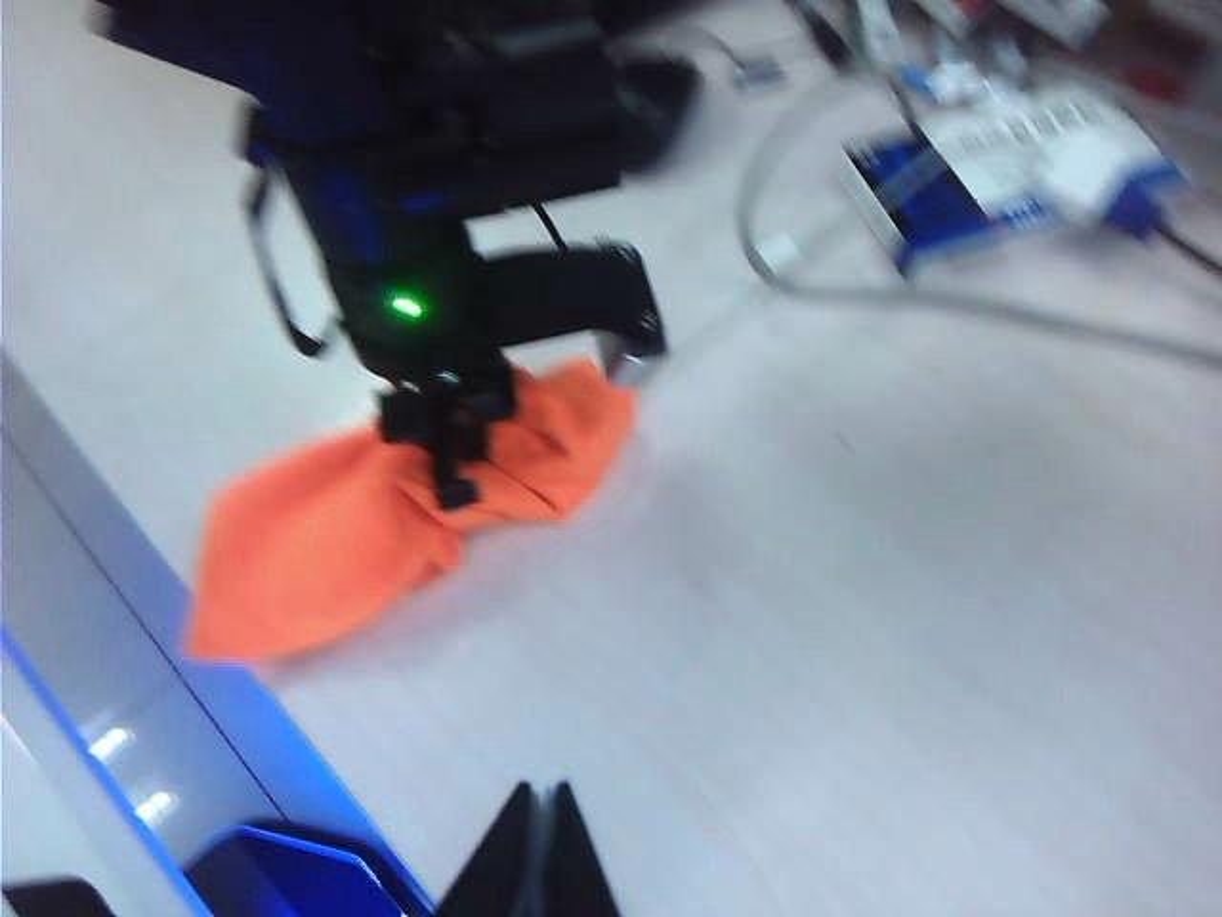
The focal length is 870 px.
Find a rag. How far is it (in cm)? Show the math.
Position in the image: (382, 526)
Edges: (194, 597), (634, 408)
Size in pixels = √((634 − 194)² + (597 − 408)²) = 479 px
True size ≈ 23.0 cm
Depth = focal length × true size ÷ size in pixels = 870 × 23.0 ÷ 479 = 41.8 cm
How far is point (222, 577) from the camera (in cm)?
40.2
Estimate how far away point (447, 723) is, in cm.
39.2
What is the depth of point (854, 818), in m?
0.372
